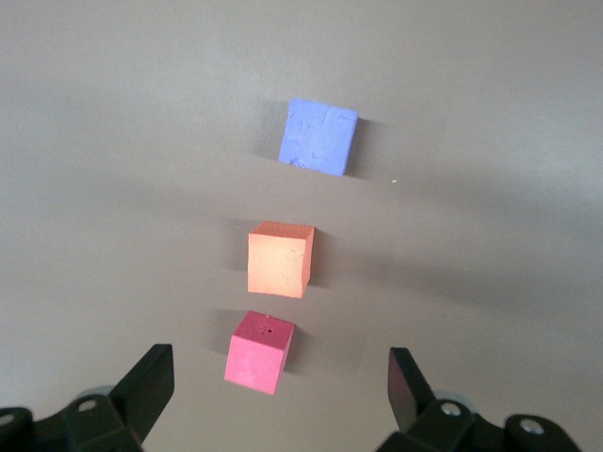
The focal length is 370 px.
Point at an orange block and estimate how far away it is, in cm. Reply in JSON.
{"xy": [279, 261], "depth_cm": 36.3}
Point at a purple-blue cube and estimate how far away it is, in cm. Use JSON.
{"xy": [318, 129], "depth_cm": 32.7}
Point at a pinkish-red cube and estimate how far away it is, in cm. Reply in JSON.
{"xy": [260, 341], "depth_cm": 39.7}
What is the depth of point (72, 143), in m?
0.431
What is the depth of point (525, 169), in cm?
36.2
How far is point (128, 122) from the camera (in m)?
0.414
